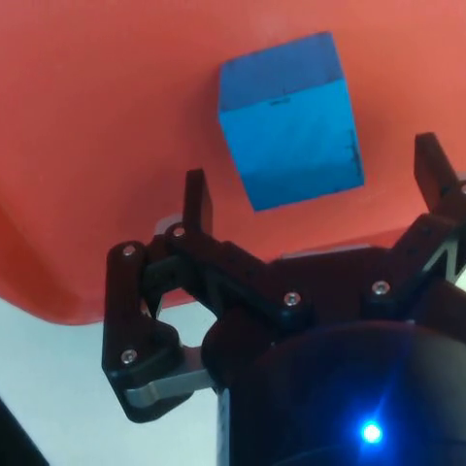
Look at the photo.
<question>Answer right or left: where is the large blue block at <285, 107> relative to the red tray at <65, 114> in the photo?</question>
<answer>Right.</answer>
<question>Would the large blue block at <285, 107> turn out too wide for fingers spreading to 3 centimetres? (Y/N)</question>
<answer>Y.</answer>
